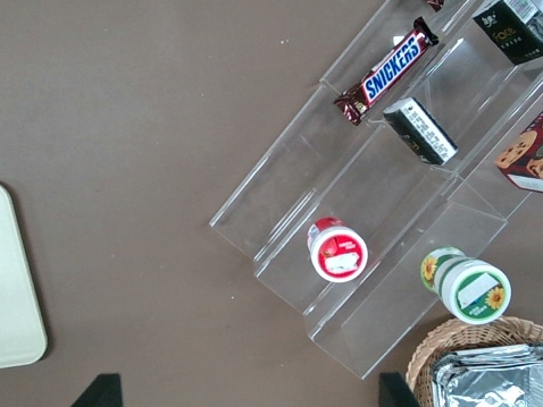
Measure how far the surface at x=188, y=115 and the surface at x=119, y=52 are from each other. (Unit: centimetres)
11.1 centimetres
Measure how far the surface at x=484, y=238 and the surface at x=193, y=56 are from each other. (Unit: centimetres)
40.8 centimetres
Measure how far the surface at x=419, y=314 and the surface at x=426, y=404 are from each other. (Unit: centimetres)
20.3 centimetres
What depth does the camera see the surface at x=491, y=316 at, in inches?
14.7 inches
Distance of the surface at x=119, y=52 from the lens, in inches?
22.8 inches
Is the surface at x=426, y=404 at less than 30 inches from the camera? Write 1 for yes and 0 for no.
1
